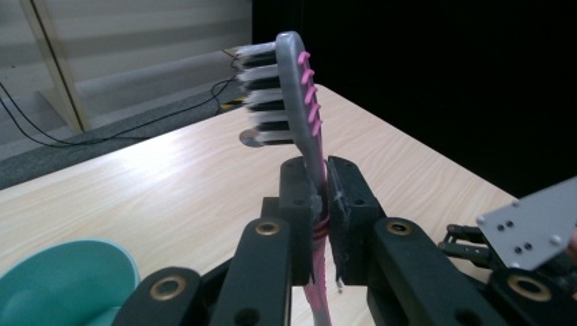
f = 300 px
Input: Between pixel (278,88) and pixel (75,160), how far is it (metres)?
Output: 1.477 metres.
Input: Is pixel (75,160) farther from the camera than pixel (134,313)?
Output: Yes.
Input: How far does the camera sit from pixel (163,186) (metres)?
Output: 0.382 metres.
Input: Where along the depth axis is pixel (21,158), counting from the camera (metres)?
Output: 1.213 metres.
